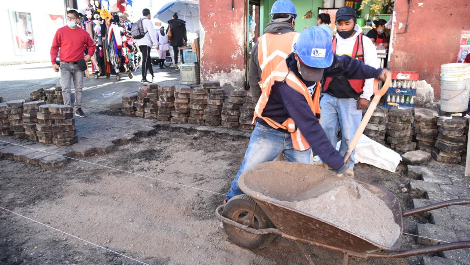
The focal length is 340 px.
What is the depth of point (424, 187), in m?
4.172
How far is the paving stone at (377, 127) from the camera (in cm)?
532.4
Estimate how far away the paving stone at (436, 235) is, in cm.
320.1
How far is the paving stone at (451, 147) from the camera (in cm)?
481.6
